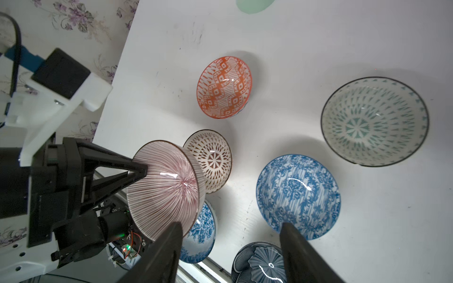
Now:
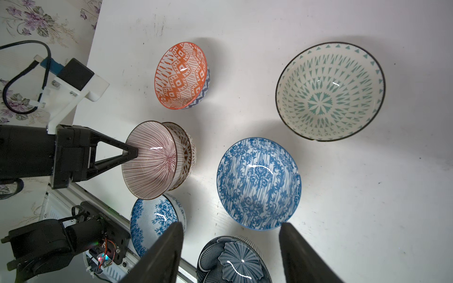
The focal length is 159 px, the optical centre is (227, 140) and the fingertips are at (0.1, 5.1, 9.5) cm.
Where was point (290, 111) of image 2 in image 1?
[329, 133]
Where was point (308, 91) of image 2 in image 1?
[347, 115]
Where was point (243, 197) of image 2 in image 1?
[276, 206]
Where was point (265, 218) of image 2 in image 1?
[300, 229]
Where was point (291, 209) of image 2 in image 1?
[329, 224]
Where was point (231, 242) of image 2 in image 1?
[261, 247]
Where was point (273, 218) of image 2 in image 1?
[309, 230]
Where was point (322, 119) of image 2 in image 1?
[358, 143]
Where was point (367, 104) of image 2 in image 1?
[408, 137]
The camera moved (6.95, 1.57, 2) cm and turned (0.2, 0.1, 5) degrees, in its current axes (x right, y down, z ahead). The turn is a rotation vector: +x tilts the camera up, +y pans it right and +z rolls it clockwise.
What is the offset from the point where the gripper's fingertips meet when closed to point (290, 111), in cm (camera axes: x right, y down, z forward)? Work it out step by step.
Match in image 1: (329, 133)
Lens distortion: small
With the camera's turn undone = (329, 133) rotated by (-0.2, -0.1, -5) degrees = (328, 125)
Shift in x = 328 − 290 = 38 px
Pixels from centre = 328 − 227 = 101 px
Depth = (focal length × move right − pixels from centre × move ahead) / shift = (159 × 6.95 − 101 × 2) / 38 = (1105.05 − 202) / 38 = 903.05 / 38 = 23.8 cm
Right of the camera ≈ 9.5 cm
Down from the camera ≈ -4.1 cm
From the fingertips = (right, down, depth) − fingertips = (9.5, -4.1, 23.8) − (0.1, 5.1, 9.5) = (9.4, -9.2, 14.3) cm
Between the fingers? no
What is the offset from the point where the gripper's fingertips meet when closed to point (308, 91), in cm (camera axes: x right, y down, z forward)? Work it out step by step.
Match in image 1: (347, 115)
Lens distortion: small
With the camera's turn undone = (347, 115) rotated by (-0.2, -0.1, -5) degrees = (344, 105)
Shift in x = 344 − 308 = 36 px
Pixels from centre = 344 − 227 = 117 px
Depth = (focal length × move right − pixels from centre × move ahead) / shift = (159 × 6.95 − 117 × 2) / 36 = (1105.05 − 234) / 36 = 871.05 / 36 = 24.2 cm
Right of the camera ≈ 12.4 cm
Down from the camera ≈ -7.0 cm
From the fingertips = (right, down, depth) − fingertips = (12.4, -7.0, 24.2) − (0.1, 5.1, 9.5) = (12.3, -12.1, 14.7) cm
Between the fingers? no
